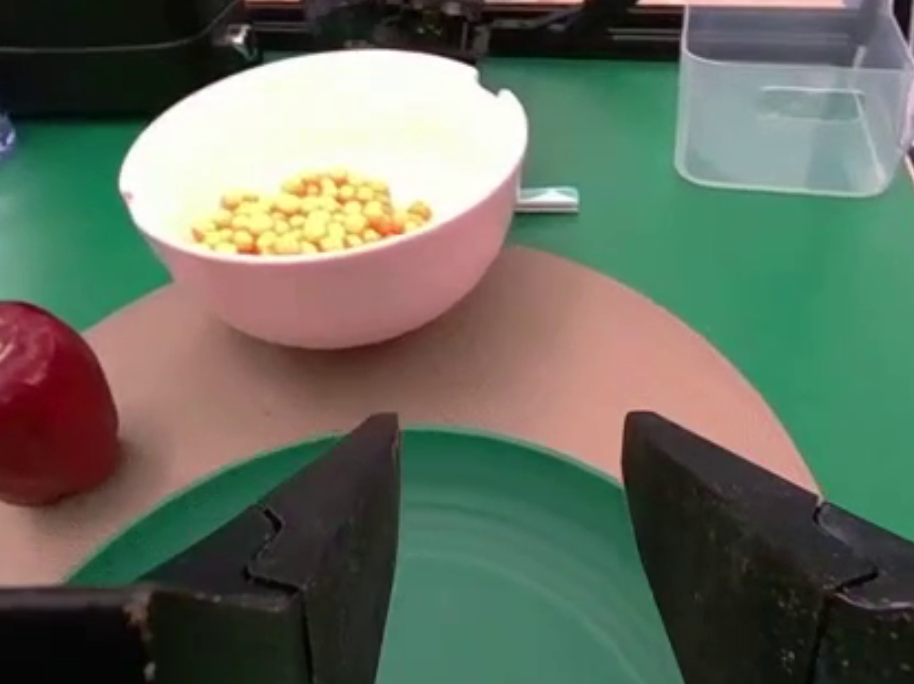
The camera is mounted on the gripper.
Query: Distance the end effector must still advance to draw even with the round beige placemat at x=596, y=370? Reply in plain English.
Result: That'd be 22 cm.
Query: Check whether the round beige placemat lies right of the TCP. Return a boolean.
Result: True
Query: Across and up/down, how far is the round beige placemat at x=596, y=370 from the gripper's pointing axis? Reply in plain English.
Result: You'd move 6 cm to the right and 8 cm down.
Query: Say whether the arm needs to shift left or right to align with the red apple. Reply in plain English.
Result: Left, no doubt.
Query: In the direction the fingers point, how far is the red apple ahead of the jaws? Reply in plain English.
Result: It's 13 cm.
